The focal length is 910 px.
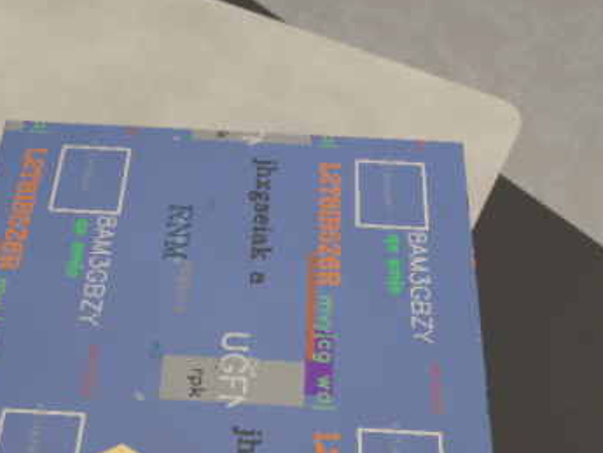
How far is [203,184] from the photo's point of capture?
12.70 inches

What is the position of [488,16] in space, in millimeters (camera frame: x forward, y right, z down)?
(1707, 339, -379)

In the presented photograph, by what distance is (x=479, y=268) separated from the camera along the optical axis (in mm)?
355

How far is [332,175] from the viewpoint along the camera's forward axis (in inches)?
12.92

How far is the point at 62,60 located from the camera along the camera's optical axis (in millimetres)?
413

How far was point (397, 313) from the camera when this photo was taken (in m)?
0.293

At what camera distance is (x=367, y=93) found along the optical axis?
40.9 cm

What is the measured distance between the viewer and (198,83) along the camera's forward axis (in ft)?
1.338

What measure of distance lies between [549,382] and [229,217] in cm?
12.9

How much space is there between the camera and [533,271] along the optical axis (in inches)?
14.00

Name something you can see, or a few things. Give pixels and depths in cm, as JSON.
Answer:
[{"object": "box", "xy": [259, 417], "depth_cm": 26.8}]

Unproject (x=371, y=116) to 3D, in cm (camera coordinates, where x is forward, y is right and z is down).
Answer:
(40.1, 3.0, -4.7)
